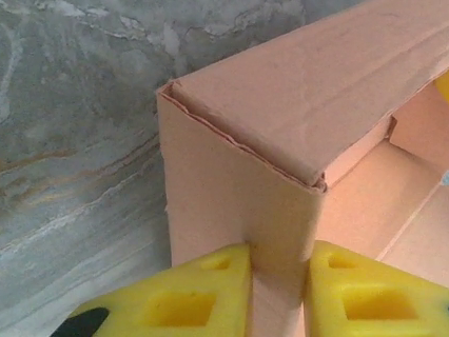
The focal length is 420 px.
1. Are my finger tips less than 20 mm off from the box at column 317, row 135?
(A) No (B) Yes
A
